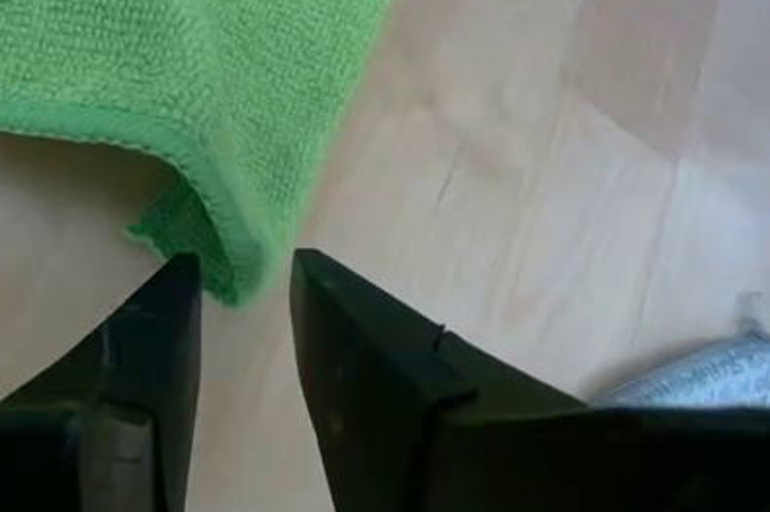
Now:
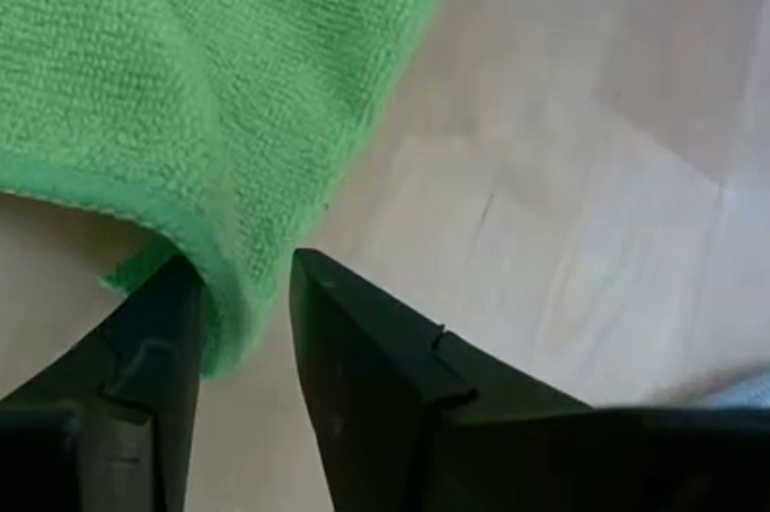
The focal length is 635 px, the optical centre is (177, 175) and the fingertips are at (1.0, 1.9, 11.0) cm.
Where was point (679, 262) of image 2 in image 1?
[631, 241]
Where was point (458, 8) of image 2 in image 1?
out of view
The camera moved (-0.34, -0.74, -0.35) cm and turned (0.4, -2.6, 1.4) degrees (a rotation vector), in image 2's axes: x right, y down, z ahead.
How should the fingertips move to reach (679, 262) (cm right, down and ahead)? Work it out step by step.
In image 1: (631, 241)
Lens distortion: small
Corrected for the turn = (631, 241) rotated by (-0.4, 2.6, -1.4) degrees = (678, 236)
Shift in y = 236 - 262 = -26 px
Pixels from centre = 236 - 175 = 61 px
Depth = (focal length * move down - pixels from centre * move ahead) / shift = (635 * (-0.74) - 61 * (-0.35)) / (-26) = (-469.9 - (-21.35)) / (-26) = -448.55 / (-26) = 17.3 cm
Right of the camera: about 13.9 cm
Down from the camera: about 2.4 cm
Offset = (right, down, depth) - fingertips = (13.9, 2.4, 17.3) - (1.0, 1.9, 11.0) = (12.9, 0.5, 6.3) cm
Between the fingers? no
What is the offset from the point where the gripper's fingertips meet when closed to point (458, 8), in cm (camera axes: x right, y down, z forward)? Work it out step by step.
In image 1: out of view, so can't triangulate
Depth by eye: about 16.7 cm
Right of the camera = (x - centre x) * depth / focal length = (458 - 177) * 16.7 / 635 = 7.4 cm
Down from the camera = (y - centre y) * depth / focal length = (8 - 175) * 16.7 / 635 = -4.4 cm
Offset = (right, down, depth) - fingertips = (7.4, -4.4, 16.7) - (1.0, 1.9, 11.0) = (6.4, -6.3, 5.7) cm
Between the fingers? no
